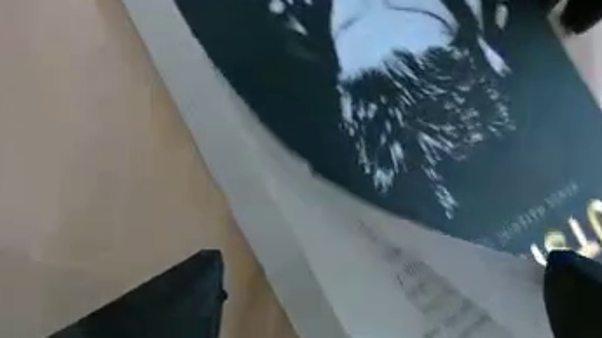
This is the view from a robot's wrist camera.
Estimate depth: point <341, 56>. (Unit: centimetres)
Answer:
approx. 16.6 cm
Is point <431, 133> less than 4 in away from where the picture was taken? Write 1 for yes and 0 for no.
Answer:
0
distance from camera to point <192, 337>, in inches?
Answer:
approx. 3.5 in
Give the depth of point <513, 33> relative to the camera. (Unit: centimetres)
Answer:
approx. 19.8 cm
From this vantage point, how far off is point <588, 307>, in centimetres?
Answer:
approx. 8.7 cm
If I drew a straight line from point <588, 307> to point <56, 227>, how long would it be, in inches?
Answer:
approx. 4.2 in
